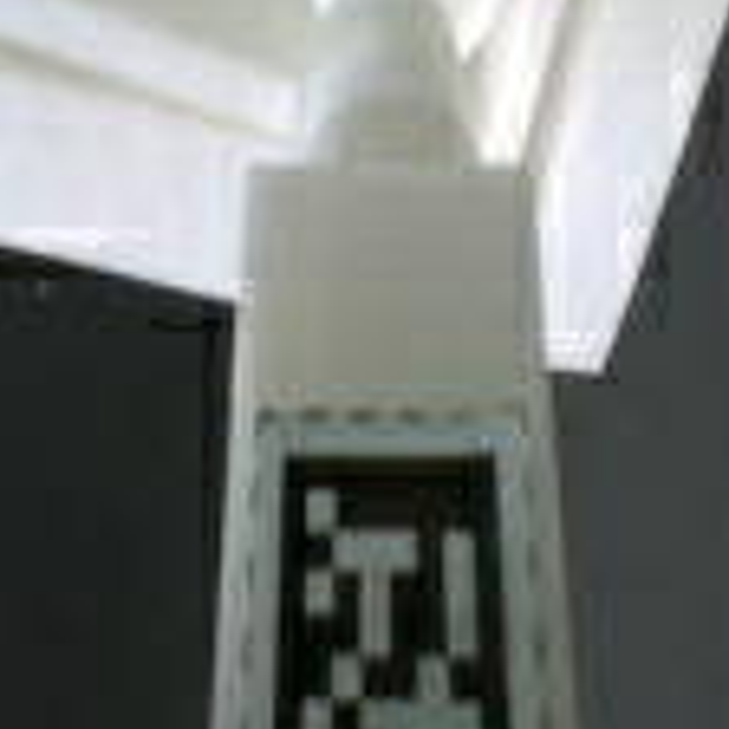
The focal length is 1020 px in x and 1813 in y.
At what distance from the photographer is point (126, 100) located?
0.535ft

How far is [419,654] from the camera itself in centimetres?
7.7

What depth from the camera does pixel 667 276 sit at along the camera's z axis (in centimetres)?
22.4

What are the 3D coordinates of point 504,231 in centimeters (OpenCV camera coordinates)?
(1.2, -0.6, 8.9)

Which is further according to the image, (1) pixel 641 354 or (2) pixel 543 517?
(1) pixel 641 354

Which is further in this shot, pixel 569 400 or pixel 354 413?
pixel 569 400

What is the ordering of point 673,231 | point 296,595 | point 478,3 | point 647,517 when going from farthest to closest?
point 647,517 → point 673,231 → point 478,3 → point 296,595

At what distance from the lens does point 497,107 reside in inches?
7.02

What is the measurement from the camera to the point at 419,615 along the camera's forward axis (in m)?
0.08

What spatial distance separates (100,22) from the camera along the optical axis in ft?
0.52

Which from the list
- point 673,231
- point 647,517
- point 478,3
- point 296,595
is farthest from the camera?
point 647,517

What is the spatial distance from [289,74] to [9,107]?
0.04 metres

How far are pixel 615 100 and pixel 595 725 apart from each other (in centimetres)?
14.4

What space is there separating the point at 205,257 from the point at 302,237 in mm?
89

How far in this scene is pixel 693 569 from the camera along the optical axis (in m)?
0.26

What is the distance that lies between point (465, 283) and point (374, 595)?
18 millimetres

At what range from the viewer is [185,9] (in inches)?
6.48

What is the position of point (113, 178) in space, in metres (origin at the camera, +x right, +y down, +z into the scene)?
(-0.041, -0.017, 0.168)

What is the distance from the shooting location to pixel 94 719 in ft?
0.89

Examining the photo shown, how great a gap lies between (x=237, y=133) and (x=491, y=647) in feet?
0.33

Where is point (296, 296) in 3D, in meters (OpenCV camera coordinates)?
(-0.006, -0.003, 0.087)

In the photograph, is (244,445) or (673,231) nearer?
(244,445)

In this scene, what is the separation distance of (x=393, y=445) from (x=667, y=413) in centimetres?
17.1
